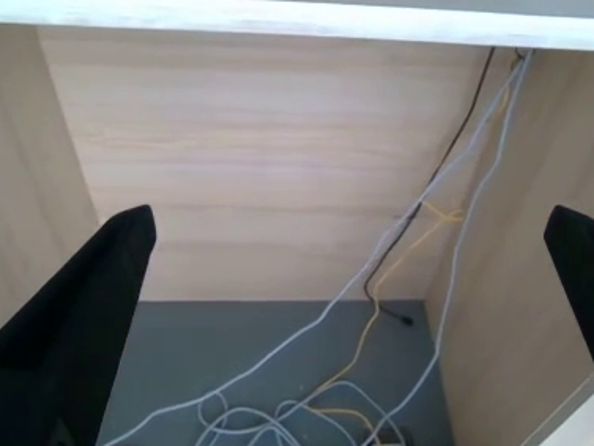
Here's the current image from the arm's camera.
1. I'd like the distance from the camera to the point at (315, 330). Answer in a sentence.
Looking through the camera, the point at (315, 330) is about 123 centimeters away.
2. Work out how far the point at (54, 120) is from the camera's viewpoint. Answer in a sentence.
The camera sees the point at (54, 120) at a depth of 86 centimeters.
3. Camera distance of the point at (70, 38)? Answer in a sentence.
Measured from the camera, the point at (70, 38) is 82 centimeters away.
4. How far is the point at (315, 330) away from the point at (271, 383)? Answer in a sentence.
As the crow flies, the point at (315, 330) to the point at (271, 383) is 16 centimeters.
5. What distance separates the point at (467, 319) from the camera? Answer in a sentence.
Relative to the camera, the point at (467, 319) sits at a depth of 103 centimeters.
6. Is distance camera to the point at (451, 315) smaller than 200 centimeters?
Yes.
